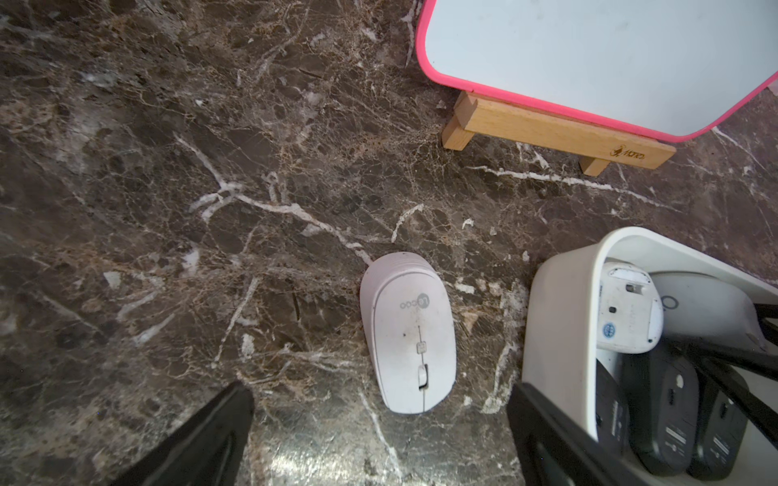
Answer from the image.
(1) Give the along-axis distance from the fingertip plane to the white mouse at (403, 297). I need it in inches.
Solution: I'd say 2.9 inches.
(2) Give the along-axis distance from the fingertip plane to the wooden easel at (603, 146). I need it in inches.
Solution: I'd say 6.1 inches.
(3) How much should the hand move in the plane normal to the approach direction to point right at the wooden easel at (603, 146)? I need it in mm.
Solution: Move the gripper 171 millimetres to the right and 56 millimetres up.
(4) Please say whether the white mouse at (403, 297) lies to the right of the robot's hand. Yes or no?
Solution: Yes.
